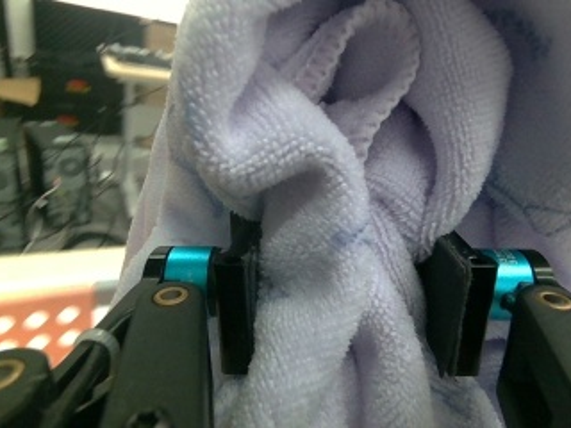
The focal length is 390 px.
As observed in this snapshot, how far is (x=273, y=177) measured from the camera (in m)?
0.073

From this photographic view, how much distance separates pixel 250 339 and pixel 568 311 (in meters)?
0.058

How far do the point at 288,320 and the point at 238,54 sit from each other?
51 mm

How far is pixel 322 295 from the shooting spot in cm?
7.6

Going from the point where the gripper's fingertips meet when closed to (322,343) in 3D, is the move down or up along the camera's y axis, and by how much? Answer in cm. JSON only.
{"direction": "down", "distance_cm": 1.7}

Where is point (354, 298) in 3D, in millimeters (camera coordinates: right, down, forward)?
(13, 16, 75)

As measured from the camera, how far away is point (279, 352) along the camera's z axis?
74 millimetres

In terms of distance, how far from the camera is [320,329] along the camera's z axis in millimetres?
74

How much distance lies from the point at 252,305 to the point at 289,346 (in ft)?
0.036

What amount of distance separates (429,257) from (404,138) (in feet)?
0.090

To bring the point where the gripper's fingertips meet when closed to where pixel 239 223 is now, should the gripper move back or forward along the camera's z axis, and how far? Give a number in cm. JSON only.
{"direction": "back", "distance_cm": 2.7}

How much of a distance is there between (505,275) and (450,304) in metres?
0.012

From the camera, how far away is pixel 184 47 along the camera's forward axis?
0.070 meters

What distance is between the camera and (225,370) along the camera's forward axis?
0.259 feet

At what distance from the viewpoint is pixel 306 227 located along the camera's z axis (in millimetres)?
75

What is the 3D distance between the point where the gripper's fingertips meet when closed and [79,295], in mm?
288

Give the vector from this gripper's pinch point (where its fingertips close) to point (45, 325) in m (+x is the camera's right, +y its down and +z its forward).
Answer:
(-0.206, 0.082, 0.202)

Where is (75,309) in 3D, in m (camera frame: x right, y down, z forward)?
(-0.173, 0.079, 0.324)

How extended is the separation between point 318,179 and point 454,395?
0.187 feet

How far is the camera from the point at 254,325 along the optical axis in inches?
3.10

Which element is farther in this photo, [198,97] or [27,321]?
[27,321]

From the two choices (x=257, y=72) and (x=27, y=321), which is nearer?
(x=257, y=72)

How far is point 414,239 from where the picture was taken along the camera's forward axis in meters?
0.085

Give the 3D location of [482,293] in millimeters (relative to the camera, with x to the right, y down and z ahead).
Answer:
(38, 15, 74)
